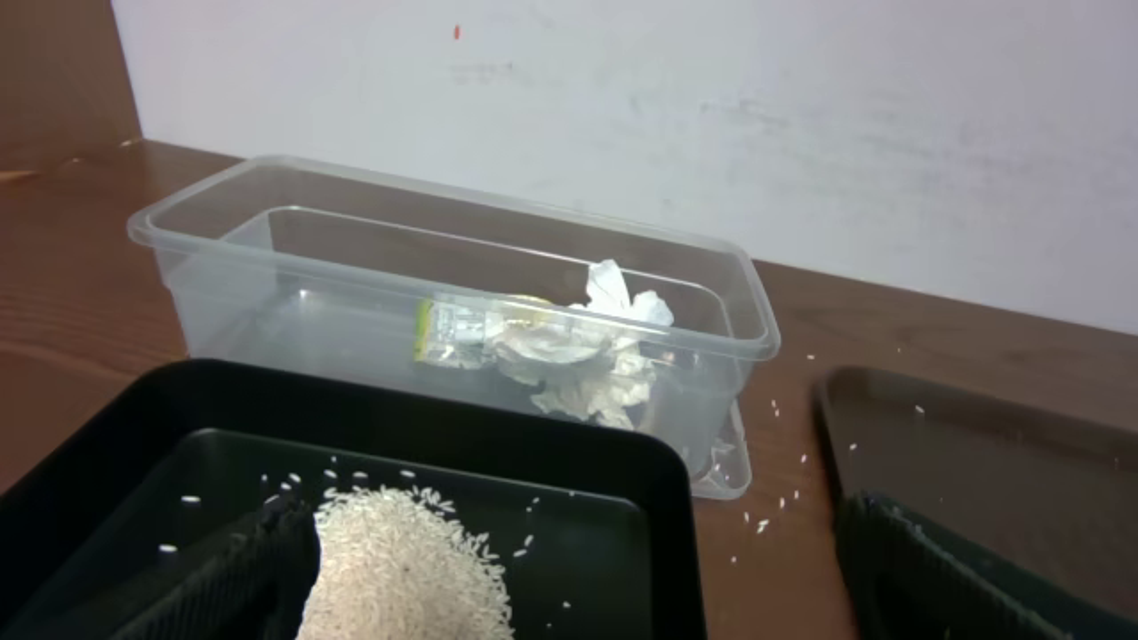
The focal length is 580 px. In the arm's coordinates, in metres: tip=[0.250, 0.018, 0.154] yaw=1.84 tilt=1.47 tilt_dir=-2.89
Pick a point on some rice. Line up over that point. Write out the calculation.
Rice: pixel (404, 569)
Going straight down, the gripper lands: below the image
Error right in the image ≈ -0.046 m
Error up in the image ≈ 0.095 m
Image right, in the arm's axes = (cos(yaw), sin(yaw)) = (cos(1.84), sin(1.84)) = (-0.266, 0.964)
Image up, in the arm's axes = (-sin(yaw), cos(yaw)) = (-0.964, -0.266)
Move = error right × image right + error up × image up = -0.046 × (-0.266, 0.964) + 0.095 × (-0.964, -0.266) = (-0.079, -0.070) m
New position = tip + move = (0.250, 0.018) + (-0.079, -0.070) = (0.171, -0.052) m
Length of the move = √((-0.079)² + (-0.070)²) = 0.106 m
Lined up already (within 0.02 m)? 0.106 ≥ 0.02, so no
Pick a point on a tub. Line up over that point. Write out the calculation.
Tub: pixel (685, 406)
Going straight down, the gripper lands: below the image
Error right in the image ≈ 0.075 m
Error up in the image ≈ 0.158 m
Image right, in the arm's axes = (cos(yaw), sin(yaw)) = (cos(1.84), sin(1.84)) = (-0.266, 0.964)
Image up, in the arm's axes = (-sin(yaw), cos(yaw)) = (-0.964, -0.266)
Move = error right × image right + error up × image up = 0.075 × (-0.266, 0.964) + 0.158 × (-0.964, -0.266) = (-0.172, 0.030) m
New position = tip + move = (0.250, 0.018) + (-0.172, 0.030) = (0.078, 0.048) m
Length of the move = √((-0.172)² + 0.030²) = 0.175 m
Lined up already (within 0.02 m)? 0.175 ≥ 0.02, so no
